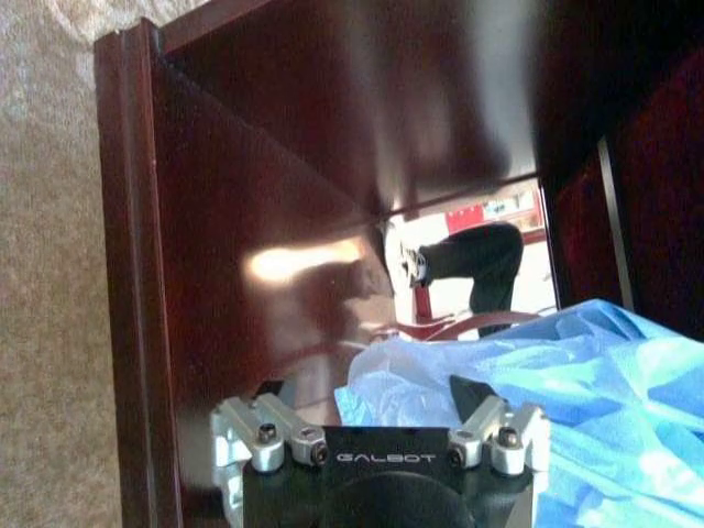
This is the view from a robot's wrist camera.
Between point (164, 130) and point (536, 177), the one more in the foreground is point (164, 130).
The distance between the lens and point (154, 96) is 37.7 centimetres.
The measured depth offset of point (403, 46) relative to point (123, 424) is 6.5 centimetres.
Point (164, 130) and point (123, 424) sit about 23.6 centimetres from each other.
